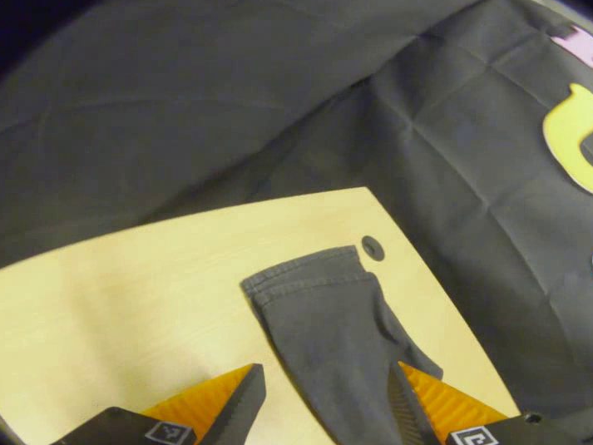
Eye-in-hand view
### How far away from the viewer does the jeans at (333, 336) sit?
Somewhere near 29 cm.

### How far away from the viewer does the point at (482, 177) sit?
Somewhere near 55 cm.

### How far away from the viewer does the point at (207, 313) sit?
Somewhere near 24 cm.

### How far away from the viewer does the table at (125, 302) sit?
Somewhere near 20 cm.

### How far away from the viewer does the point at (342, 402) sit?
Somewhere near 23 cm.

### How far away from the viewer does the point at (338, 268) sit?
Somewhere near 37 cm.

